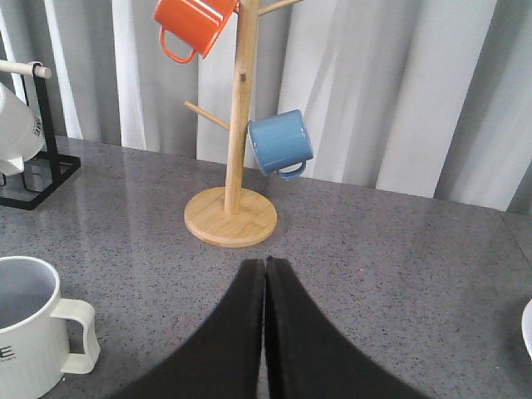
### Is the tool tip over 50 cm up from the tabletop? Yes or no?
No.

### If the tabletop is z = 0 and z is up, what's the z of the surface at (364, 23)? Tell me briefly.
Relative to the tabletop, the height of the surface at (364, 23) is 25.5 cm.

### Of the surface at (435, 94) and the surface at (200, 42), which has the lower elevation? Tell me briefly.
Of the surface at (435, 94) and the surface at (200, 42), the surface at (435, 94) is lower.

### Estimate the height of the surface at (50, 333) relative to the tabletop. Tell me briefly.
Relative to the tabletop, the height of the surface at (50, 333) is 6.7 cm.

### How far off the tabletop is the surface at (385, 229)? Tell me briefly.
The surface at (385, 229) is 0.0 cm above the tabletop.

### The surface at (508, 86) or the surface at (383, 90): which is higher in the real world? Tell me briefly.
The one that's higher is the surface at (508, 86).

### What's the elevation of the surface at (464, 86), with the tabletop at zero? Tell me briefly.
Relative to the tabletop, the height of the surface at (464, 86) is 19.4 cm.

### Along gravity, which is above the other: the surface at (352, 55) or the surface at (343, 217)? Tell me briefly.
Of the surface at (352, 55) and the surface at (343, 217), the surface at (352, 55) is higher.

